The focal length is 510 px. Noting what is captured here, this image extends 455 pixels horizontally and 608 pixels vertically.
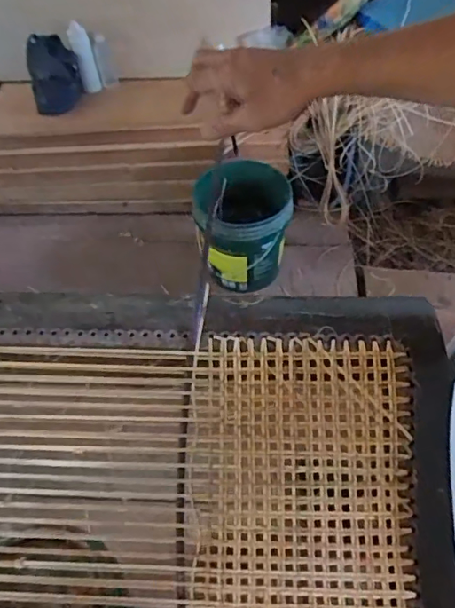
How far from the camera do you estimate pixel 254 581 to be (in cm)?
43.7

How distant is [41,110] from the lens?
1.688m

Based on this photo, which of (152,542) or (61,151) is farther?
(61,151)

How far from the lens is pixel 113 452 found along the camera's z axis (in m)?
0.466

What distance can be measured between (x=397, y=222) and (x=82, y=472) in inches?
61.04

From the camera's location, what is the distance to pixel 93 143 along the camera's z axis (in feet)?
5.473

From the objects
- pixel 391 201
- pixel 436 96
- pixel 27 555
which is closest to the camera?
pixel 436 96

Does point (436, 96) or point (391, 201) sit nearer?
point (436, 96)

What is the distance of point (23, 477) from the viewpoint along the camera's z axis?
1.546 feet

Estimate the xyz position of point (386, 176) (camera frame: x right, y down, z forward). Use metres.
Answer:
(0.487, -0.392, 1.518)

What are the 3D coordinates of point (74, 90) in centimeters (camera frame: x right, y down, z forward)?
(-52.0, -72.7, 170.7)

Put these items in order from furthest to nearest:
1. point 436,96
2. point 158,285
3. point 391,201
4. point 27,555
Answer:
point 391,201 → point 158,285 → point 27,555 → point 436,96

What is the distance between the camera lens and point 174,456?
45.9 cm

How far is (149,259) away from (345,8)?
0.929 m

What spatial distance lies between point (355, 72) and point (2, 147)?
1581mm

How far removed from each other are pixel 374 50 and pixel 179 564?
1.536 feet

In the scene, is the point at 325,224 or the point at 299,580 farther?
the point at 325,224

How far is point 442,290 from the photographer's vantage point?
156.1cm

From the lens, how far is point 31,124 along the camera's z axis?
167.1 cm

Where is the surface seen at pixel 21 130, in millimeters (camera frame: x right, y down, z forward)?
(-689, -581, 1688)

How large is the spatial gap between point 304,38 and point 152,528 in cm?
146.1

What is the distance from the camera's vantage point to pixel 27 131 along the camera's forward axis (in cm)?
168.3

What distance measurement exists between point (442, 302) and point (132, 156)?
1104 millimetres
